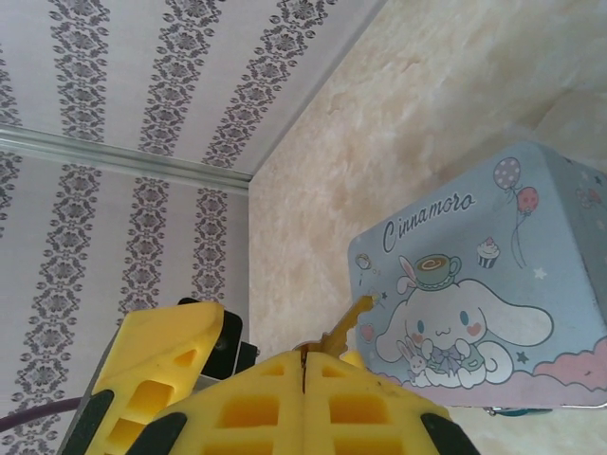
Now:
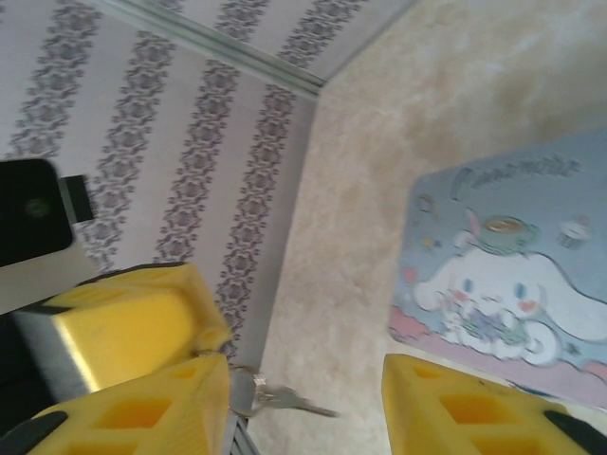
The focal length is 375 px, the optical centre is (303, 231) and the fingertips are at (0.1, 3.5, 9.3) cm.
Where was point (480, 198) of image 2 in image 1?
[407, 245]
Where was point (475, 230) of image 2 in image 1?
[412, 274]
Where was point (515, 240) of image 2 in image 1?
[445, 273]
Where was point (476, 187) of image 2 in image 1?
[402, 236]
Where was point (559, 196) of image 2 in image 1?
[466, 226]
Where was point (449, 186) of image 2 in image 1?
[380, 241]
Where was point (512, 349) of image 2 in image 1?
[475, 374]
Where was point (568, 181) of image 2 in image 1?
[469, 212]
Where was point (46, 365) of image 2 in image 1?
out of view
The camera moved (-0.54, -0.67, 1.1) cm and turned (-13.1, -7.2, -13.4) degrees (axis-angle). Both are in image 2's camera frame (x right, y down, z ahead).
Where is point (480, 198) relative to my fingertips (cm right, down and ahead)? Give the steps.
In image 1: (407, 245)
Lens distortion: small, but the shift is too small to rely on once the turn is undone
Depth ≈ 23.3 cm
Right of the camera = (x − centre x) × depth / focal length = (480 − 303) × 23.3 / 375 = 11.0 cm
Down from the camera = (y − centre y) × depth / focal length = (198 − 231) × 23.3 / 375 = -2.1 cm
From the fingertips = (right, down, depth) − fingertips = (11.0, -2.1, 23.3) − (0.1, 3.5, 9.3) = (10.9, -5.6, 14.0) cm
If I closed now, would that point be between the fingertips? no
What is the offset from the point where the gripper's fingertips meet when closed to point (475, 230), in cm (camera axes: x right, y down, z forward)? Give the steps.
In image 1: (412, 274)
Lens distortion: small, but the shift is too small to rely on once the turn is undone
Depth ≈ 23.1 cm
Right of the camera = (x − centre x) × depth / focal length = (475 − 303) × 23.1 / 375 = 10.6 cm
Down from the camera = (y − centre y) × depth / focal length = (230 − 231) × 23.1 / 375 = -0.1 cm
From the fingertips = (right, down, depth) − fingertips = (10.6, -0.1, 23.1) − (0.1, 3.5, 9.3) = (10.5, -3.6, 13.8) cm
If I closed now, would that point be between the fingertips? no
